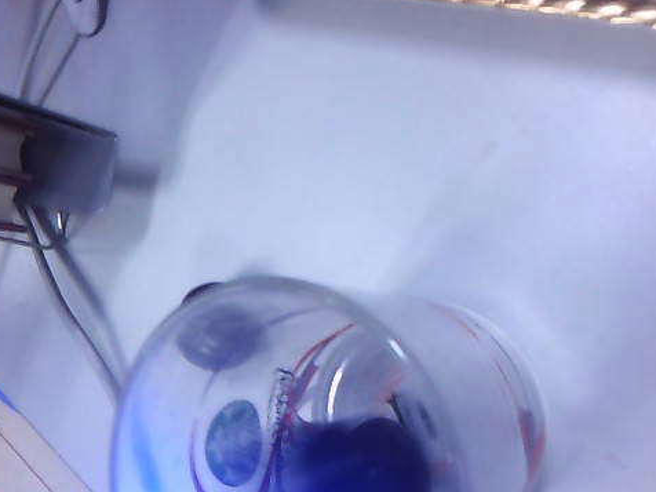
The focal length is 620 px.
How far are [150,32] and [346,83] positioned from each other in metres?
0.099

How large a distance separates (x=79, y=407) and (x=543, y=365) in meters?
0.196

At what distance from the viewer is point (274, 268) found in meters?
0.228

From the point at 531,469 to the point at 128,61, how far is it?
8.82 inches

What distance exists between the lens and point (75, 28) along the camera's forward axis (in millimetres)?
291

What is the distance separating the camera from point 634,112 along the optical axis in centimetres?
17.7

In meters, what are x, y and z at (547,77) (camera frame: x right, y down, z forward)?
(0.065, -0.050, 0.190)

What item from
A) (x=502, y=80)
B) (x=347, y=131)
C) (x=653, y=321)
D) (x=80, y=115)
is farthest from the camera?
(x=80, y=115)

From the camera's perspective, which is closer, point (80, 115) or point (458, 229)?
point (458, 229)

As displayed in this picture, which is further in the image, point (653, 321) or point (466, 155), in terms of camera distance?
point (466, 155)

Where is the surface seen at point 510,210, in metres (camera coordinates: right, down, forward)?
(0.055, -0.011, 0.191)

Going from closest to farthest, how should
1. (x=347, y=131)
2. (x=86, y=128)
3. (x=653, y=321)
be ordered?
1. (x=653, y=321)
2. (x=347, y=131)
3. (x=86, y=128)

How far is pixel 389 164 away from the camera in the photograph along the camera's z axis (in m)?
0.211

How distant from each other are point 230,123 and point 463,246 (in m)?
0.105

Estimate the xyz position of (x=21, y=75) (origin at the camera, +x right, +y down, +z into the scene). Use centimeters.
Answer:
(-14.9, -8.3, 30.8)

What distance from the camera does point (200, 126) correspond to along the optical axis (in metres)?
0.251

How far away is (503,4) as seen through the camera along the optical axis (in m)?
0.179

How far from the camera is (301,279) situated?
0.724 feet

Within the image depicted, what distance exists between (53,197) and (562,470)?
0.209 meters

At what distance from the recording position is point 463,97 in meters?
0.201

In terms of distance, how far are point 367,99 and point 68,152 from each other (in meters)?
0.120

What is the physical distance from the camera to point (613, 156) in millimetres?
179

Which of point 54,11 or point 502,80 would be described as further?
point 54,11
